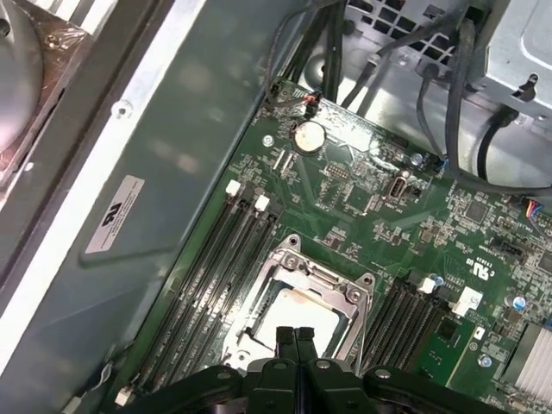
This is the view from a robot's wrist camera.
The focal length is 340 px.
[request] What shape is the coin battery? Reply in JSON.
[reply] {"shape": "round"}
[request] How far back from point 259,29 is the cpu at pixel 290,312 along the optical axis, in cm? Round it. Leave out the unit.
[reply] 6
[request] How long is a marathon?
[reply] A marathon is about 42.2 kilometres long.
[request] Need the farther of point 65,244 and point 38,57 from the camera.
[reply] point 38,57
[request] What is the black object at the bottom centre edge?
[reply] The gripper
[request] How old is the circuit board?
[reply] The photo can't show how old the circuit board is.
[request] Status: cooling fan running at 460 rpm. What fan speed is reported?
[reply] The reported fan speed is 460 rpm.
